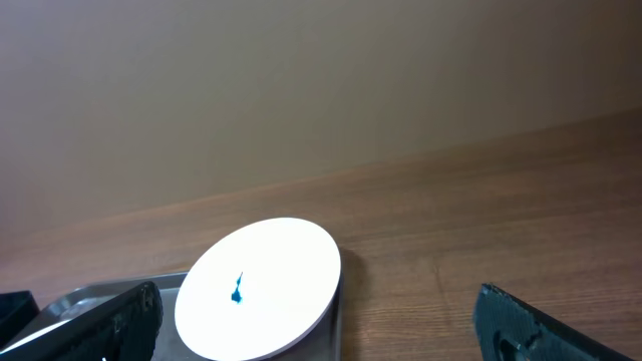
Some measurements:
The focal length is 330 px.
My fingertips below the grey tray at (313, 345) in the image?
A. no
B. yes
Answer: A. no
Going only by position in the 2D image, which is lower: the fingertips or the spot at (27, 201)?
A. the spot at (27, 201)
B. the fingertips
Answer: B. the fingertips
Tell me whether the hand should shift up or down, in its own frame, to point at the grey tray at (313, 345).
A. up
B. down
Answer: B. down
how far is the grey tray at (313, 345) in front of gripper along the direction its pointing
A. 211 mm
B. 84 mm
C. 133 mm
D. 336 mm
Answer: C. 133 mm
